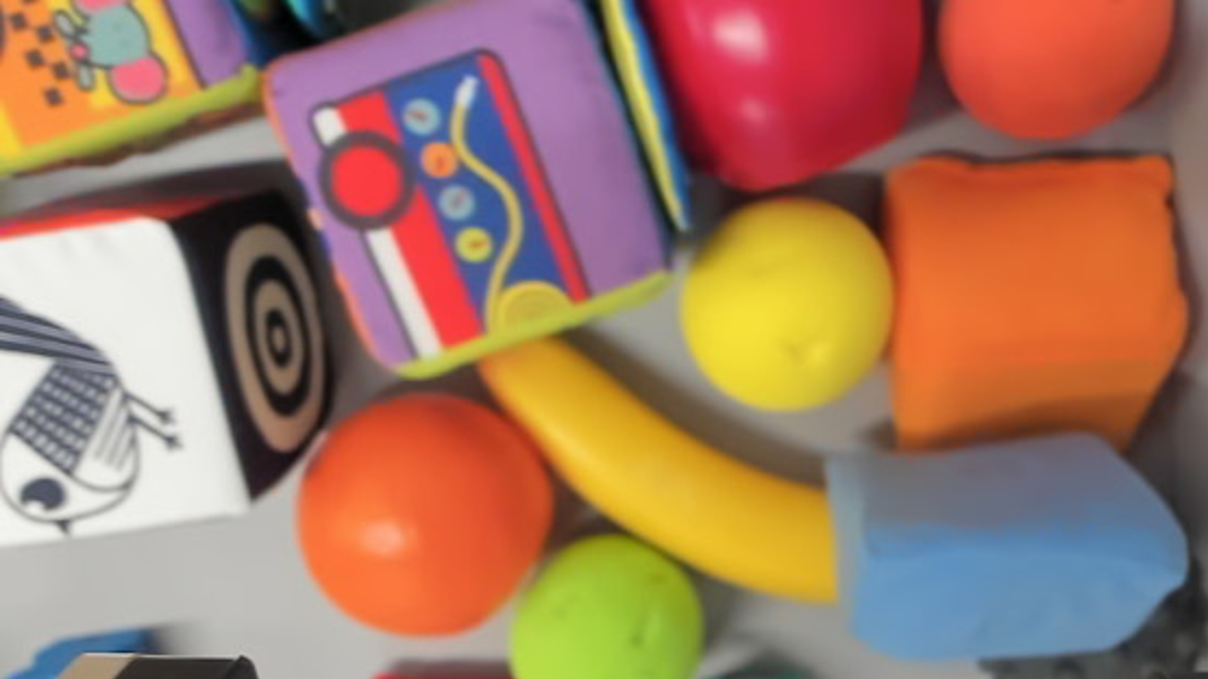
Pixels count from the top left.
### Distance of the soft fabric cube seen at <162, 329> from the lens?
It's 27.4 centimeters away.

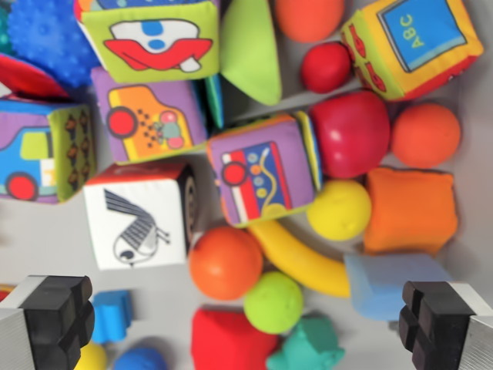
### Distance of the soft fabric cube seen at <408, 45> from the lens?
It's 30.2 centimeters away.

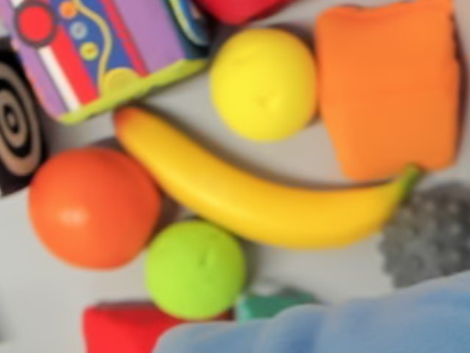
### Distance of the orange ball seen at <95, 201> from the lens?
It's 41.7 centimeters away.

